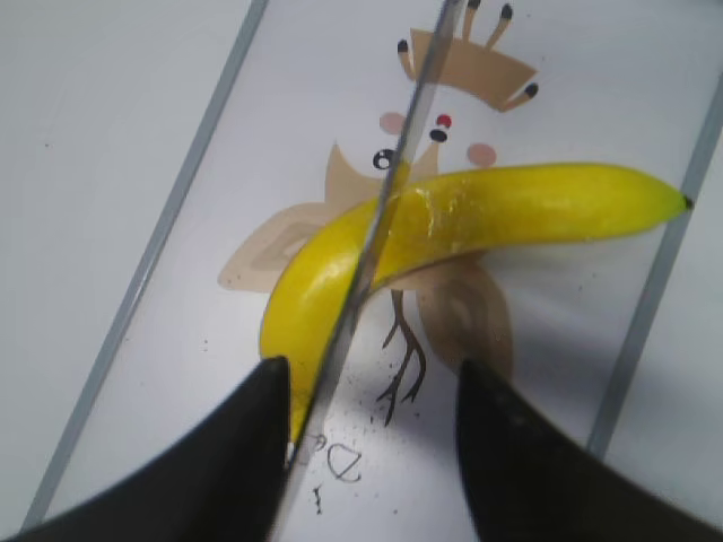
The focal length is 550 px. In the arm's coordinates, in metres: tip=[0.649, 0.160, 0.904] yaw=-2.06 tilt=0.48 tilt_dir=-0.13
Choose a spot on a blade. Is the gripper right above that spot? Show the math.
Blade: pixel (384, 203)
Where the gripper would land: (421, 354)
Gap right in the picture ≈ -0.012 m
Gap up in the picture ≈ 0.061 m
Picture right, in the arm's axes = (cos(yaw), sin(yaw)) = (cos(-2.06), sin(-2.06)) = (-0.470, -0.883)
Picture up, in the arm's axes = (-sin(yaw), cos(yaw)) = (0.883, -0.470)
Move = gap right × picture right + gap up × picture up = -0.012 × (-0.470, -0.883) + 0.061 × (0.883, -0.470) = (0.060, -0.018) m
New position = tip + move = (0.649, 0.160) + (0.060, -0.018) = (0.709, 0.142) m
Length of the move = √(0.060² + (-0.018)²) = 0.063 m
Lined up (within 0.02 m)? 0.063 ≥ 0.02, so no
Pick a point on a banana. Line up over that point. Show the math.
Banana: pixel (510, 208)
Where the gripper would land: (421, 354)
Gap right in the picture ≈ 0.036 m
Gap up in the picture ≈ 0.058 m
Picture right, in the arm's axes = (cos(yaw), sin(yaw)) = (cos(-2.06), sin(-2.06)) = (-0.470, -0.883)
Picture up, in the arm's axes = (-sin(yaw), cos(yaw)) = (0.883, -0.470)
Move = gap right × picture right + gap up × picture up = 0.036 × (-0.470, -0.883) + 0.058 × (0.883, -0.470) = (0.034, -0.059) m
New position = tip + move = (0.649, 0.160) + (0.034, -0.059) = (0.683, 0.101) m
Length of the move = √(0.034² + (-0.059)²) = 0.068 m
Lined up already (within 0.02 m)? 0.068 ≥ 0.02, so no
